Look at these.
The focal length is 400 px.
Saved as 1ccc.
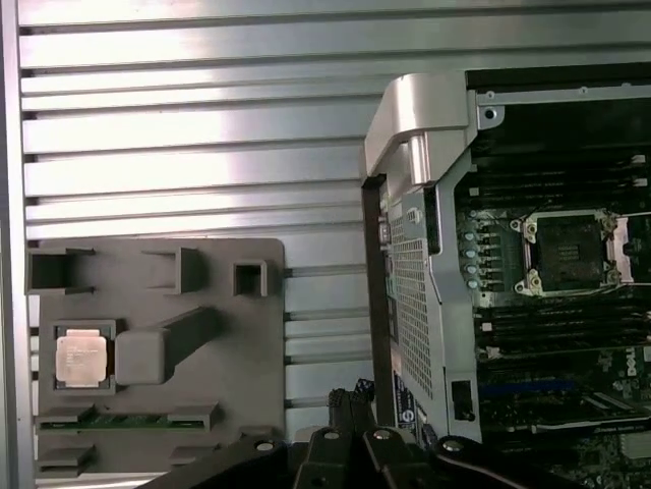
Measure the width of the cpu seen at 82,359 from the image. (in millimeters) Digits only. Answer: 44
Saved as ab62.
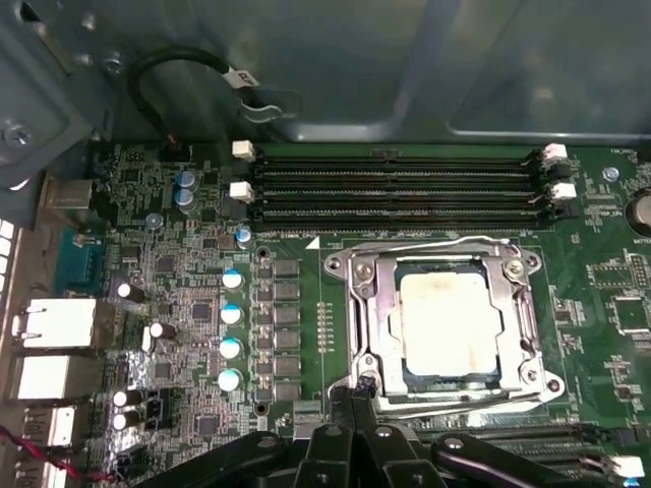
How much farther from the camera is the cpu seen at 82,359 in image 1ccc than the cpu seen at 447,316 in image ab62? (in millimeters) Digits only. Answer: 168
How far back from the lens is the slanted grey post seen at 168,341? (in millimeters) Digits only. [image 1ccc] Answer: 232
